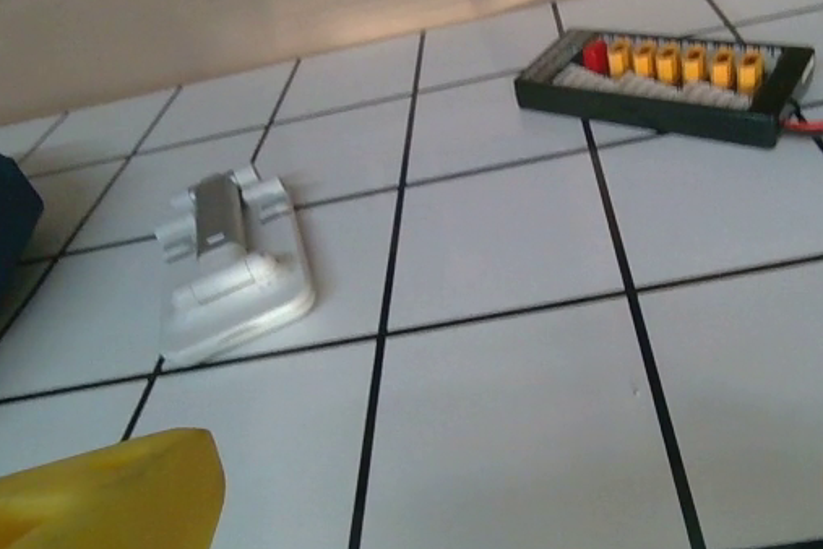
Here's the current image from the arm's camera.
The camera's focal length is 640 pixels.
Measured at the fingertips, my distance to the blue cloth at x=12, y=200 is 34.3 cm.
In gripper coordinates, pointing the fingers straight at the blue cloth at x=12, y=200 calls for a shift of 25.2 cm to the left and 6.1 cm down.
